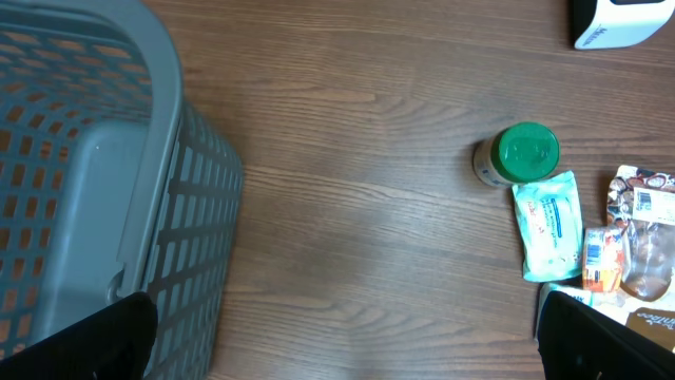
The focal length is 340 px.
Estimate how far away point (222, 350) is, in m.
0.456
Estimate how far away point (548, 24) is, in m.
0.464
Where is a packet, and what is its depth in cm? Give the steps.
Pixel: (546, 198)
Edge pixels: (520, 231), (581, 223)
Size in pixels = √((581 − 520)² + (231 − 223)²) = 62 px
Physical size ≈ 7.4 cm
Depth = focal length × physical size / size in pixels = 340 × 7.4 / 62 = 40.6 cm
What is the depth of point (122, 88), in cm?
32.9
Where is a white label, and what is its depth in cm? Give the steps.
Pixel: (655, 202)
Edge pixels: (652, 221), (657, 190)
Size in pixels = √((657 − 652)² + (221 − 190)²) = 31 px
Physical size ≈ 3.7 cm
Depth = focal length × physical size / size in pixels = 340 × 3.7 / 31 = 40.6 cm
